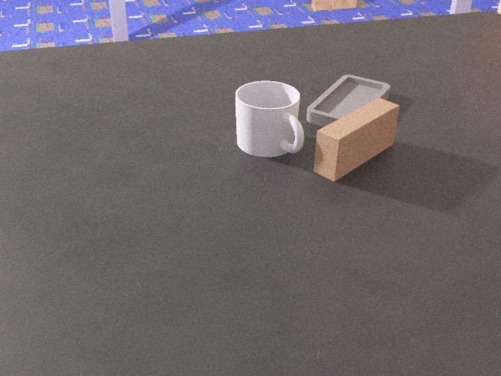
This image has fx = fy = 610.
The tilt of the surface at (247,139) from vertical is 3 degrees.
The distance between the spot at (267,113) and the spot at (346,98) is 7.5 inches.
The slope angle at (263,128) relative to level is 88 degrees.
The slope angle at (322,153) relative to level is 90 degrees.
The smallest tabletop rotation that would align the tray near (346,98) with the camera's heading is 29 degrees.
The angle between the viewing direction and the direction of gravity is 56 degrees.
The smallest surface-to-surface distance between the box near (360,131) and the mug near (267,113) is 0.6 inches.
